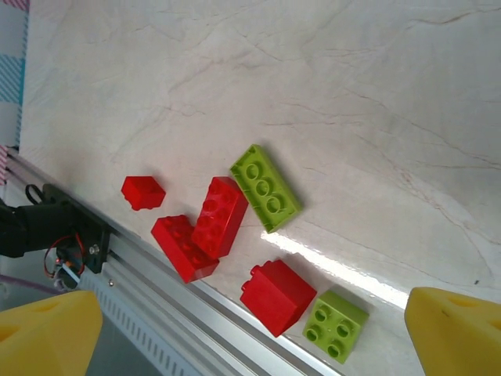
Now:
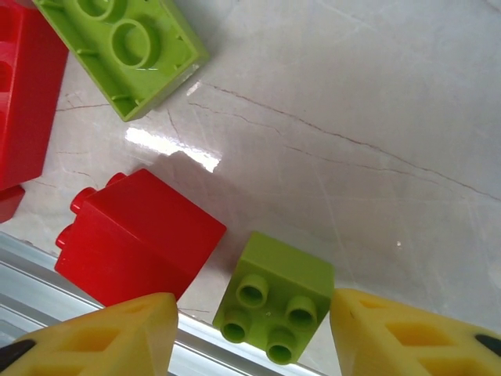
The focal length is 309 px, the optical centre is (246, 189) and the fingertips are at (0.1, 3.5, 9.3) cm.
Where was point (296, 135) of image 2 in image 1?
[340, 242]
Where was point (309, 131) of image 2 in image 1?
[346, 241]
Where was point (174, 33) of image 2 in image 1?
[289, 201]
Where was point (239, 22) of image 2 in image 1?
[315, 197]
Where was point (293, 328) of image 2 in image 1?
[340, 339]
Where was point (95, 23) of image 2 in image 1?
[261, 197]
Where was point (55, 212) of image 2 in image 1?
[230, 273]
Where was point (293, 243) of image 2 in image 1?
[344, 298]
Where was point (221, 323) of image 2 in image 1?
[306, 330]
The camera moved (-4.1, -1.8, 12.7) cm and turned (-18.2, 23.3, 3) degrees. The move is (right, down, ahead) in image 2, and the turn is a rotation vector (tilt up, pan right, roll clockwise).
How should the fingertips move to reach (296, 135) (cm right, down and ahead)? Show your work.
In image 1: (340, 242)
Lens distortion: small
Corrected for the turn = (340, 242) rotated by (18.2, -23.3, -3) degrees = (210, 140)
Parallax in x = 210 - 296 = -86 px
Pixels from centre = 210 - 246 = -36 px
Depth = (focal length * move right - pixels from centre * move ahead) / parallax = (309 * (-4.1) - (-36) * 12.7) / (-86) = (-1266.9 - (-457.2)) / (-86) = -809.7 / (-86) = 9.4 cm
Right of the camera = (x - centre x) * depth / focal length = (296 - 246) * 9.4 / 309 = 1.5 cm
Down from the camera = (y - centre y) * depth / focal length = (135 - 189) * 9.4 / 309 = -1.6 cm
Offset = (right, down, depth) - fingertips = (1.5, -1.6, 9.4) - (0.1, 3.5, 9.3) = (1.4, -5.1, 0.1) cm
Between the fingers? no
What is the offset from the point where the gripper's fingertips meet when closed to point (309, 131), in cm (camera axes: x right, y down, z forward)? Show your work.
In image 1: (346, 241)
Lens distortion: small
Corrected for the turn = (346, 241) rotated by (18.2, -23.3, -3) degrees = (216, 139)
Parallax in x = 216 - 309 = -93 px
Pixels from centre = 216 - 246 = -30 px
Depth = (focal length * move right - pixels from centre * move ahead) / parallax = (309 * (-4.1) - (-30) * 12.7) / (-93) = (-1266.9 - (-381)) / (-93) = -885.9 / (-93) = 9.5 cm
Right of the camera = (x - centre x) * depth / focal length = (309 - 246) * 9.5 / 309 = 1.9 cm
Down from the camera = (y - centre y) * depth / focal length = (131 - 189) * 9.5 / 309 = -1.8 cm
Offset = (right, down, depth) - fingertips = (1.9, -1.8, 9.5) - (0.1, 3.5, 9.3) = (1.8, -5.3, 0.2) cm
Between the fingers? no
